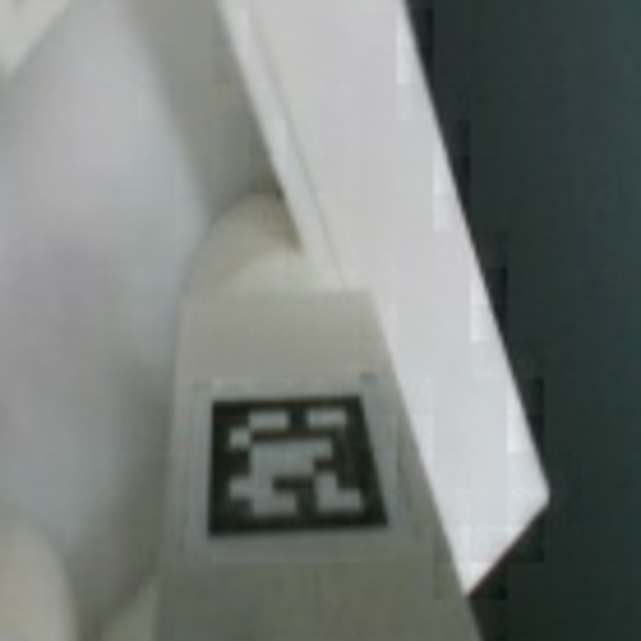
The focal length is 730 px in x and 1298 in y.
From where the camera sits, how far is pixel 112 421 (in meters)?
0.151

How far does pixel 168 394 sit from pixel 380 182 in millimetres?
55

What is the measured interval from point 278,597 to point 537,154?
0.354 ft

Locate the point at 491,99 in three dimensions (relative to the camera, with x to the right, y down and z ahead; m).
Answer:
(0.035, -0.026, 0.155)

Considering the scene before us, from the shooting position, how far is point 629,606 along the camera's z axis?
18.6 cm

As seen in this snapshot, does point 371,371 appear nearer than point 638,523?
Yes

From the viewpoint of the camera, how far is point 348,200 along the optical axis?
0.125 m

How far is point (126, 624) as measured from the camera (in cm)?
15.2

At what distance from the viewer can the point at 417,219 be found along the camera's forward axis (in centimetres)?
12.7

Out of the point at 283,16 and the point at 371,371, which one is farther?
the point at 283,16

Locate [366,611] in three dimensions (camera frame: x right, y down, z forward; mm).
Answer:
(4, 16, 70)

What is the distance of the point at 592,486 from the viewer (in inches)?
6.97

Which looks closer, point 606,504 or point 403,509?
point 403,509

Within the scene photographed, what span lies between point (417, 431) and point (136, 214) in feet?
0.198

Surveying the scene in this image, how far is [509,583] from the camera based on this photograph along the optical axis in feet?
0.584

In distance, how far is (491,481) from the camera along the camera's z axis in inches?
5.49

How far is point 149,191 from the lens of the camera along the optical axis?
144 millimetres

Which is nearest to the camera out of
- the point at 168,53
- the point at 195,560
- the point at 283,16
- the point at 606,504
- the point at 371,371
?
the point at 195,560

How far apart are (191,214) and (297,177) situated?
3.2cm

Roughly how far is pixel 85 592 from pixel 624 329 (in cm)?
12.5

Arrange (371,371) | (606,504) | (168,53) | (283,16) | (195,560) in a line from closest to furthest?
(195,560) → (371,371) → (283,16) → (168,53) → (606,504)

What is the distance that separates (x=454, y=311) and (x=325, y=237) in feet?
0.081

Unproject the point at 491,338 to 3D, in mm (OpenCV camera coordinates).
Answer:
(30, 2, 134)
